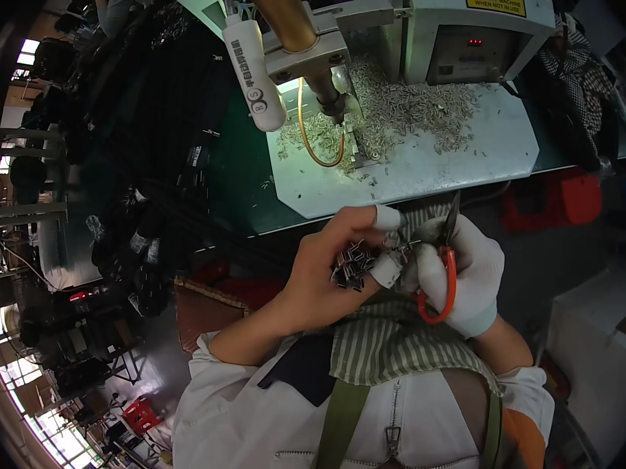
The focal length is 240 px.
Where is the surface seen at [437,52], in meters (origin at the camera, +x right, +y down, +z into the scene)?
(0.145, -0.217, 0.194)

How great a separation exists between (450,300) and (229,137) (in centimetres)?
35.8

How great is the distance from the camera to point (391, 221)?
0.162 m

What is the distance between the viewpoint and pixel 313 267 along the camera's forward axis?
17.9 centimetres

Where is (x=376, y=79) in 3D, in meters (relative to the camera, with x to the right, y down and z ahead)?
(0.084, -0.210, 0.268)

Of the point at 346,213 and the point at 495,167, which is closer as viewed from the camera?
the point at 346,213

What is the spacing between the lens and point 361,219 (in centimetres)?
16.5

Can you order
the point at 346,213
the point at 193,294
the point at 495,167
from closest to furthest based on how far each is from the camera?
the point at 346,213
the point at 495,167
the point at 193,294

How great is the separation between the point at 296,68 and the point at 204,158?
30.5 centimetres

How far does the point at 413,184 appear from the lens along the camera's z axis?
0.272 meters

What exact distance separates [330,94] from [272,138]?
0.193 m

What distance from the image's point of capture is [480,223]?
96.9 centimetres

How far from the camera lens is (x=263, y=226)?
13.68 inches

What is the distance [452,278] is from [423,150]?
180 mm

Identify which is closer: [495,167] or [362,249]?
[362,249]

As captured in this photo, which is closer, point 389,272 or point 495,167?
point 389,272

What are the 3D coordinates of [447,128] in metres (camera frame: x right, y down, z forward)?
(0.171, -0.136, 0.251)

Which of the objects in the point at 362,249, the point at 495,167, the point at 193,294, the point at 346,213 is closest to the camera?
the point at 346,213

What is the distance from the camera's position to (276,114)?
14.4 centimetres

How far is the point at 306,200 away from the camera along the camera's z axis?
12.31 inches

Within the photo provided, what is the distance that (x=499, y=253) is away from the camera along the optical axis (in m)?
0.147

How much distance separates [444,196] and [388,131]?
0.243 meters

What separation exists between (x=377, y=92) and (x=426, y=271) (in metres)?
0.242
